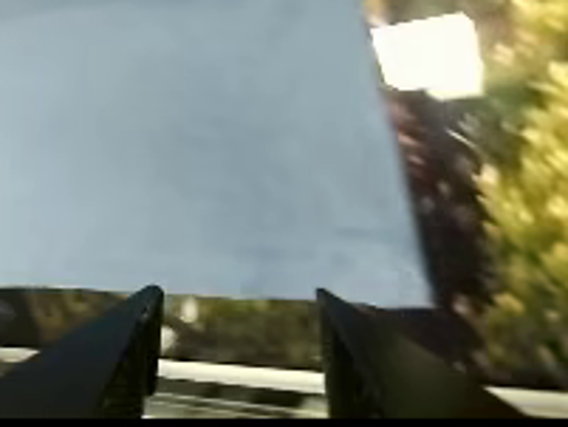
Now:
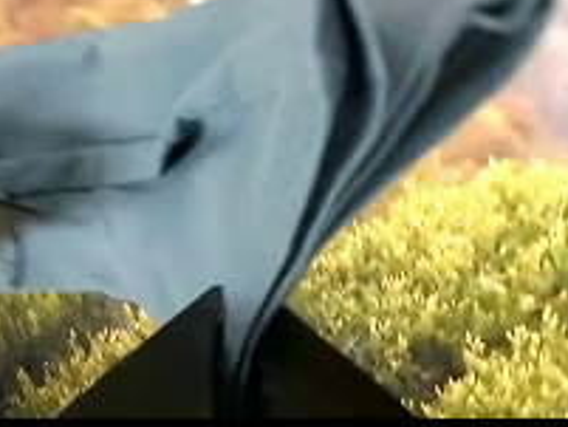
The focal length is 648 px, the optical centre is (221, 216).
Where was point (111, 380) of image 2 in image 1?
on the gripper
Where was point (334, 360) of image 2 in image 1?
on the gripper
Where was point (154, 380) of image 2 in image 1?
on the gripper
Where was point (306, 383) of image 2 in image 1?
on the gripper
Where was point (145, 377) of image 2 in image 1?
on the gripper
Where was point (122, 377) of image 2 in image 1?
on the gripper
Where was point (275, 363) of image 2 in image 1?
on the gripper
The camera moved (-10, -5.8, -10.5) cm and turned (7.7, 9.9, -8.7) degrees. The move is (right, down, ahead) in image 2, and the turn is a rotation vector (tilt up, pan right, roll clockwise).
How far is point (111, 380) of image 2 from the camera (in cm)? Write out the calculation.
In image 1: it moves with the camera, so can't triangulate
Estimated depth: about 11.4 cm
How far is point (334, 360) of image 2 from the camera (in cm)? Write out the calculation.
In image 1: it moves with the camera, so can't triangulate
Estimated depth: about 11.7 cm
